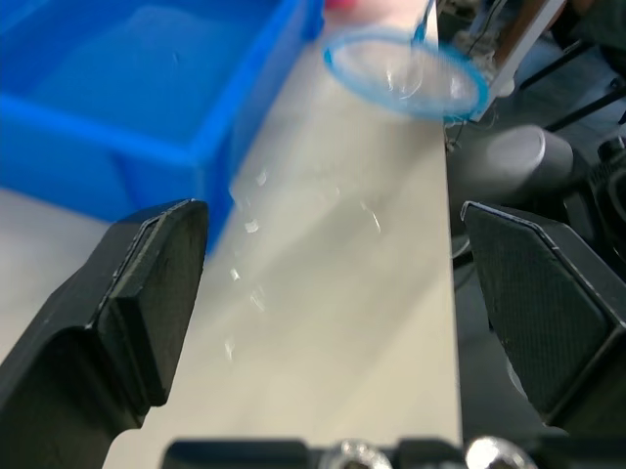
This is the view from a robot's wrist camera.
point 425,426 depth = 19.5 centimetres.
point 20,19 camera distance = 26.1 centimetres.
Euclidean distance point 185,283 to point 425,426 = 17.0 centimetres.
